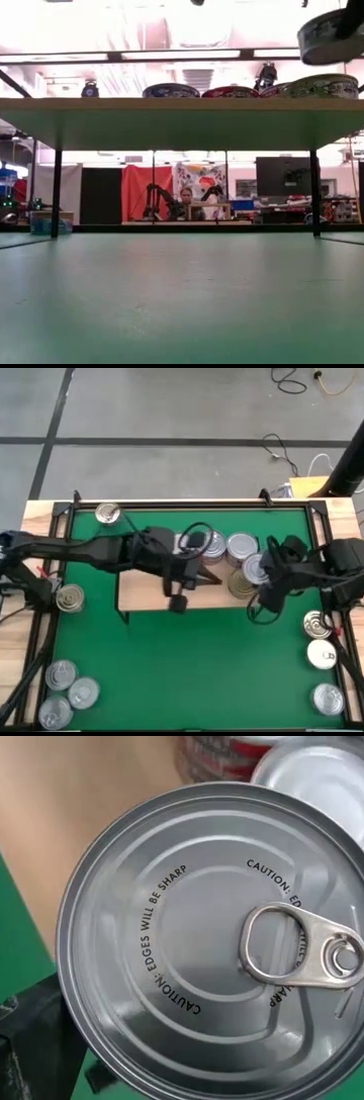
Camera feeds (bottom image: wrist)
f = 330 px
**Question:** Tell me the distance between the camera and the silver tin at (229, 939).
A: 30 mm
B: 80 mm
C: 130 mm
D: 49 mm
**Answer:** B

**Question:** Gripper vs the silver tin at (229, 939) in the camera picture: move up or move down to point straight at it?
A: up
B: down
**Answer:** A

